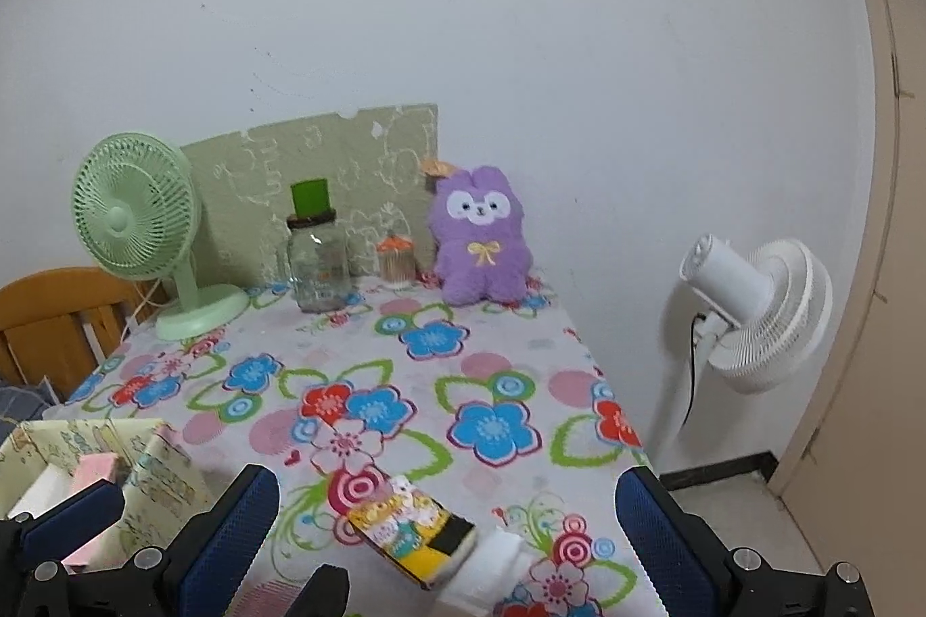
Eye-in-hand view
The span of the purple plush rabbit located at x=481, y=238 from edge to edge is 5.1 inches.
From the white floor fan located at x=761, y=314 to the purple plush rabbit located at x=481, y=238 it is 18.7 inches.
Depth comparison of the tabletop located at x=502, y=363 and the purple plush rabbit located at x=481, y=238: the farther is the purple plush rabbit.
